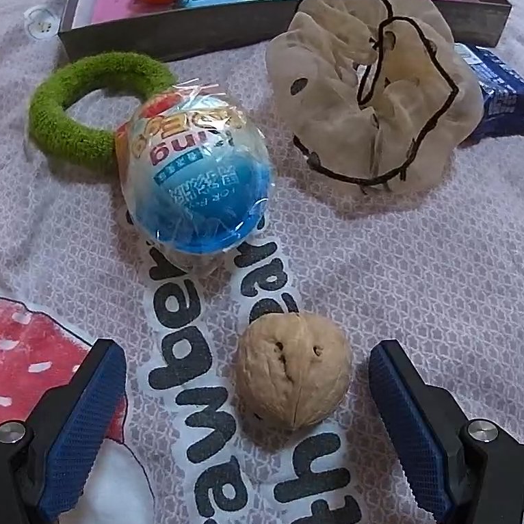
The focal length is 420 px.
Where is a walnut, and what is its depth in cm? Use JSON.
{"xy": [294, 387], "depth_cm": 10.2}
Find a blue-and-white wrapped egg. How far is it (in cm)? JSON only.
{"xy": [195, 177], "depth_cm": 12.4}
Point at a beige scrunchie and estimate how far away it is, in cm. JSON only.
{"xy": [371, 102], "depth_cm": 16.0}
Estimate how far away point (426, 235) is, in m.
0.146
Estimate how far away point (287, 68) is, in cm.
16.1
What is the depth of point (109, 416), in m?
0.103
